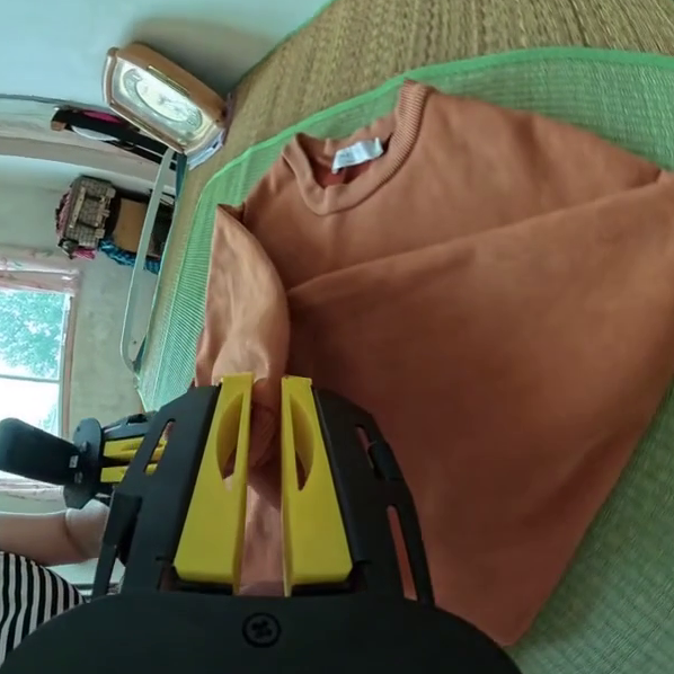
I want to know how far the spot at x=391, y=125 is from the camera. 275 mm
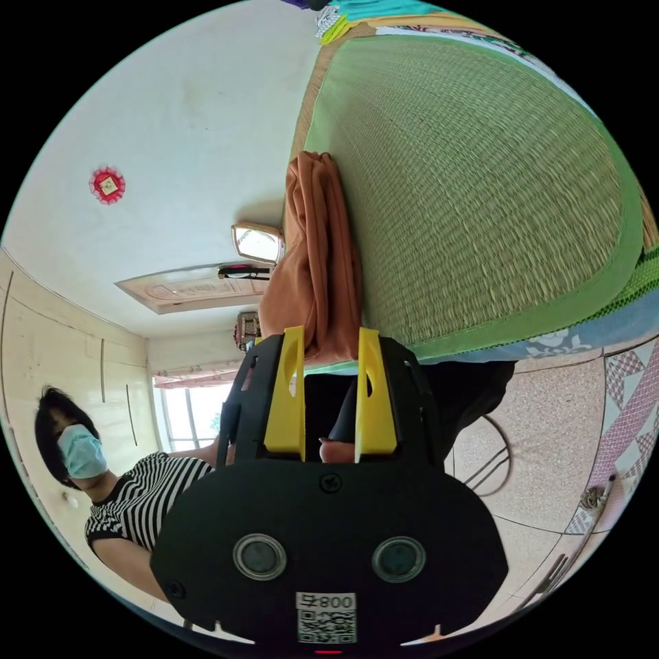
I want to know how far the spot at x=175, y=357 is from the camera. 2849 mm
